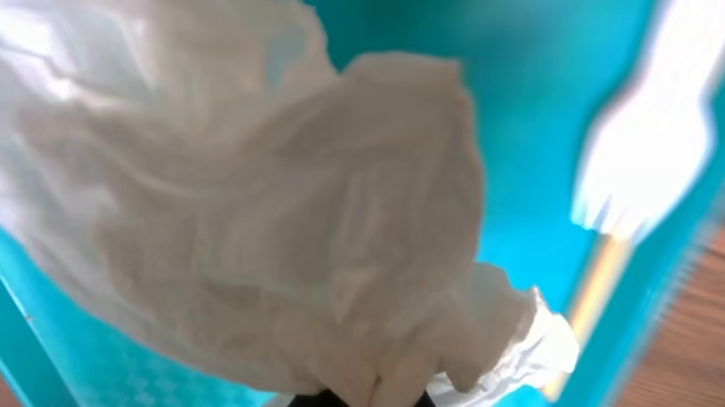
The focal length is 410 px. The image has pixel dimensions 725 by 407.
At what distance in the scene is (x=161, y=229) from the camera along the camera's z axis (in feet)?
0.459

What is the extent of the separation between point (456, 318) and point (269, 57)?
90mm

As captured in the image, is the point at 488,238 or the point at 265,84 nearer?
the point at 265,84

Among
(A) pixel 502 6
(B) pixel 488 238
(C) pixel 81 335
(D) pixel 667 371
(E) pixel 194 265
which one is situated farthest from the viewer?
(C) pixel 81 335

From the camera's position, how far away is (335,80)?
0.400ft

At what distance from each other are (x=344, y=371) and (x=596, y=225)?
0.114 metres

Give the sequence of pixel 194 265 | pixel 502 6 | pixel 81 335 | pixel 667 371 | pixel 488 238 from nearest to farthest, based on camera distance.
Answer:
pixel 502 6
pixel 194 265
pixel 488 238
pixel 667 371
pixel 81 335

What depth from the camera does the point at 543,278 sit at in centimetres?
16.3

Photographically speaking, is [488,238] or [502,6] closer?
[502,6]

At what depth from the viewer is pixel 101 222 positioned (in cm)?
14.6

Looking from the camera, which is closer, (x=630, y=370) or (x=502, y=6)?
(x=502, y=6)

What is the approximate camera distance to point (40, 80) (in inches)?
5.19

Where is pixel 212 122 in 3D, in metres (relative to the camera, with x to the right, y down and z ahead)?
(-0.048, -0.026, 0.129)

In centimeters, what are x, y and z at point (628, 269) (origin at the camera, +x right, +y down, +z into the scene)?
(9.8, 2.4, 14.8)

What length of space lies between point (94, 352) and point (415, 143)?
0.216 m

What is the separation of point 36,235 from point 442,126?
0.164 m

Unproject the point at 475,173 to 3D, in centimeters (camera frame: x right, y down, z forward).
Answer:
(3.6, -1.0, 12.8)

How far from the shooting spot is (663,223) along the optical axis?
13.3 cm

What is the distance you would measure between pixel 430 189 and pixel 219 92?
0.071m

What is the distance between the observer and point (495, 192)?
145 mm

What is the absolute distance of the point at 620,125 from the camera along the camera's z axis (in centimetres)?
11.7

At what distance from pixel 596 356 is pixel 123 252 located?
193mm

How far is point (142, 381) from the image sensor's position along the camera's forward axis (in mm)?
232
